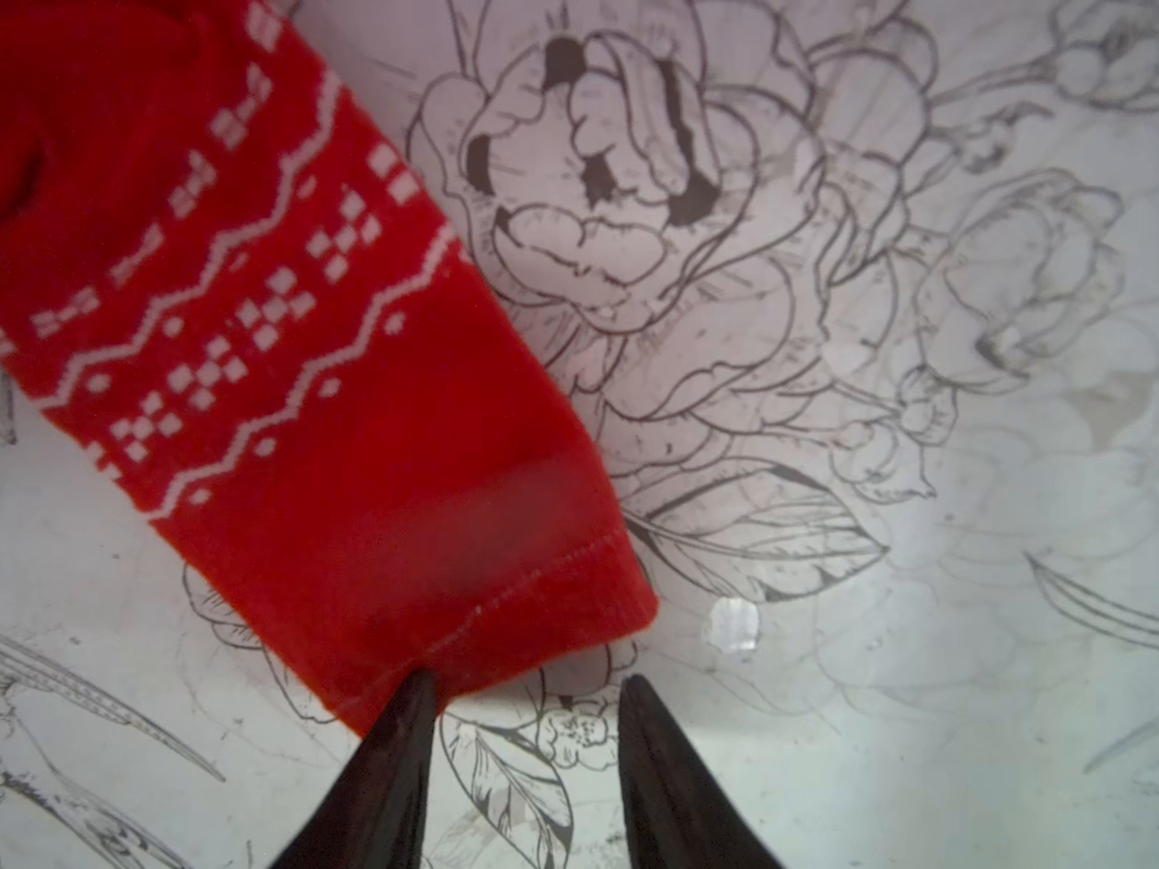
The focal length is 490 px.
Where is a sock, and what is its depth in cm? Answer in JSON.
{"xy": [133, 179], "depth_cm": 7.8}
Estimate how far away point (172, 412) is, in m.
0.09
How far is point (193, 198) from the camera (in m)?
0.08
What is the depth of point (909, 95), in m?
0.07
